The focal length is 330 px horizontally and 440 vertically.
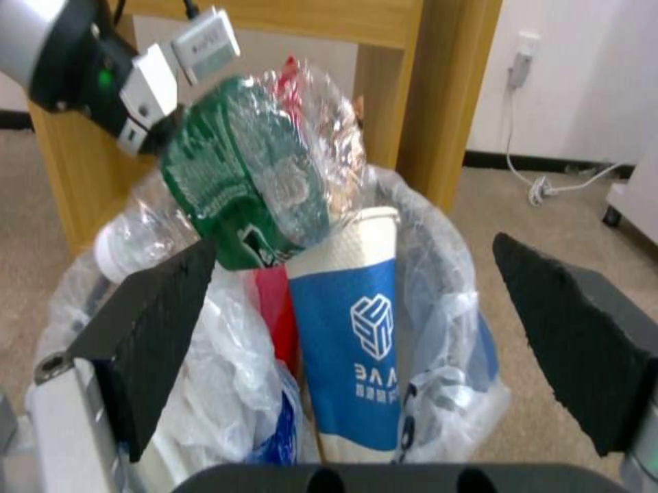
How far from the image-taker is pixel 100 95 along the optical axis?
0.22 meters

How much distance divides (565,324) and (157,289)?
10.6 centimetres

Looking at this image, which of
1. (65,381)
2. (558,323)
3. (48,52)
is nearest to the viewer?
(65,381)

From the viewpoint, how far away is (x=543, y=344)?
0.310 feet

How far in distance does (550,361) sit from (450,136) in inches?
20.53

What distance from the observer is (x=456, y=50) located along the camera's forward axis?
54.0 centimetres

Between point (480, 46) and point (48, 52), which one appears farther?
point (480, 46)

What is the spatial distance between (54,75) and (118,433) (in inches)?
8.49

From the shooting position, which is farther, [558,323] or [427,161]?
[427,161]

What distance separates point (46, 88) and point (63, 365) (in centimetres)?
21.3

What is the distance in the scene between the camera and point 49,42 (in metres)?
0.20

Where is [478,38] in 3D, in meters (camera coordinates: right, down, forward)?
(0.218, -0.228, 0.489)

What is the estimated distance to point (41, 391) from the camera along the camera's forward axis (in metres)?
0.06

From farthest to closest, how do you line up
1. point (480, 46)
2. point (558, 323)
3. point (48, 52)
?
point (480, 46) > point (48, 52) > point (558, 323)

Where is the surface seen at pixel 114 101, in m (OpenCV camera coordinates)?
(-0.149, -0.074, 0.228)

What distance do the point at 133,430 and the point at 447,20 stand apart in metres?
0.64

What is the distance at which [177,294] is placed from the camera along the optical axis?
0.301 feet

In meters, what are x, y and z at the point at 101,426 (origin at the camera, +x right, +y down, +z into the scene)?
(-0.044, 0.027, 0.064)

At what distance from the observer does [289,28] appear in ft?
1.71

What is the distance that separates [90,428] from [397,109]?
581 millimetres

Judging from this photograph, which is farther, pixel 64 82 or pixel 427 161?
pixel 427 161

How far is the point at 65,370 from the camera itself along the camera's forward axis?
0.211 ft

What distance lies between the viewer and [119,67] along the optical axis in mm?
223
